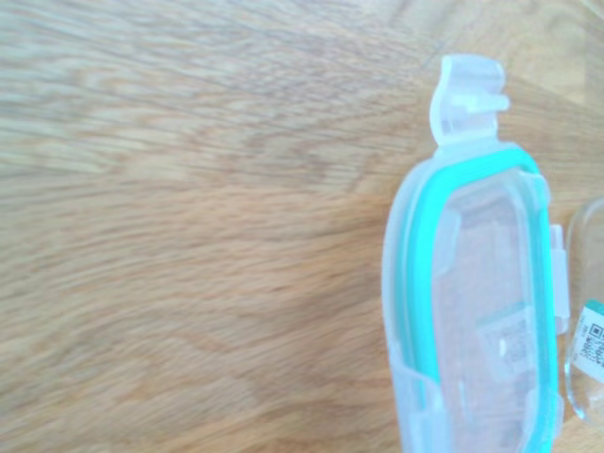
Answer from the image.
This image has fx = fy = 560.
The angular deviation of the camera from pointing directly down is 45°.
